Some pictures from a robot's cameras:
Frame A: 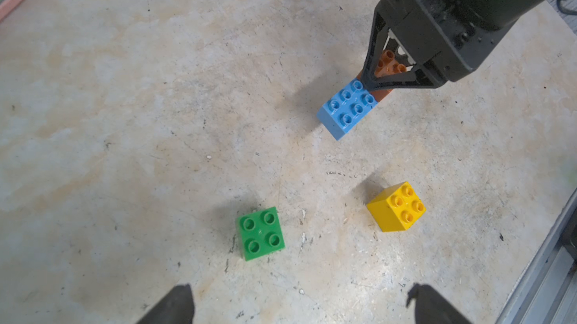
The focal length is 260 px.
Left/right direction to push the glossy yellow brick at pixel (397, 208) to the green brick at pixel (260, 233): left.
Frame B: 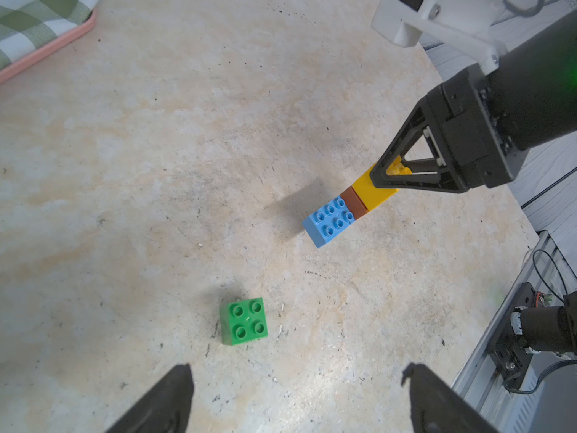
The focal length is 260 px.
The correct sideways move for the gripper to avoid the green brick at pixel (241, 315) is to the right.
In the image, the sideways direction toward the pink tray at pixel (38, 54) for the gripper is left.
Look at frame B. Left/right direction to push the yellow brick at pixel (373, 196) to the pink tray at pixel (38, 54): left.
